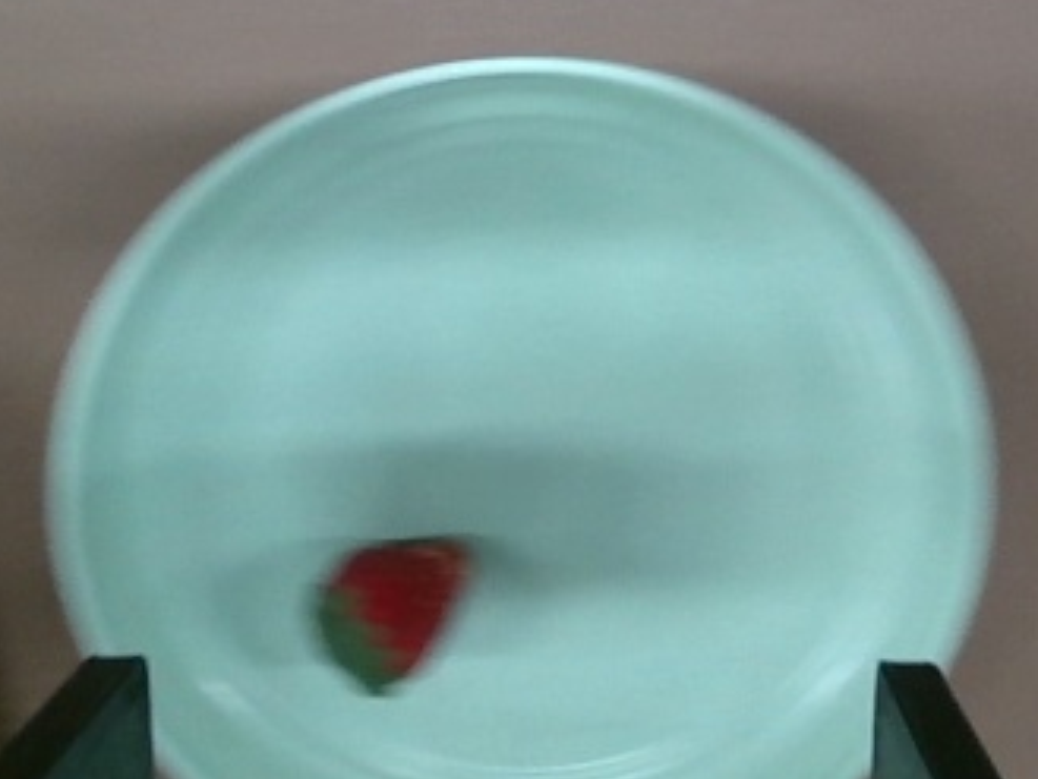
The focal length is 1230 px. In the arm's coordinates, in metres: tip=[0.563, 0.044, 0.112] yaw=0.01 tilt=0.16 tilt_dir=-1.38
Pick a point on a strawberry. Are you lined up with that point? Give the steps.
Strawberry: pixel (389, 591)
Going straight down, the gripper lands at: (532, 384)
Gap right in the image: about -0.030 m
Gap up in the image: about -0.038 m
Image right, in the arm's axes = (cos(yaw), sin(yaw)) = (cos(0.01), sin(0.01)) = (1.000, 0.010)
Image up, in the arm's axes = (-sin(yaw), cos(yaw)) = (-0.010, 1.000)
Move = gap right * image right + gap up * image up = -0.030 * (1.000, 0.010) + (-0.038) * (-0.010, 1.000) = (-0.030, -0.038) m
Goal = tip + move = (0.563, 0.044) + (-0.030, -0.038) = (0.533, 0.006) m
Length of the move = sqrt((-0.030)^2 + (-0.038)^2) = 0.048 m
Lined up (within 0.02 m)? 0.048 >= 0.02, so no
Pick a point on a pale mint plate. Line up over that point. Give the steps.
Pale mint plate: pixel (566, 313)
Going straight down, the gripper lands at: (532, 384)
Gap right in the image: about 0.008 m
Gap up in the image: about 0.016 m
Image right, in the arm's axes = (cos(yaw), sin(yaw)) = (cos(0.01), sin(0.01)) = (1.000, 0.010)
Image up, in the arm's axes = (-sin(yaw), cos(yaw)) = (-0.010, 1.000)
Move = gap right * image right + gap up * image up = 0.008 * (1.000, 0.010) + 0.016 * (-0.010, 1.000) = (0.008, 0.016) m
Goal = tip + move = (0.563, 0.044) + (0.008, 0.016) = (0.571, 0.060) m
Length of the move = sqrt(0.008^2 + 0.016^2) = 0.018 m
Lined up to begin with (within 0.02 m)? 0.018 < 0.02, so yes
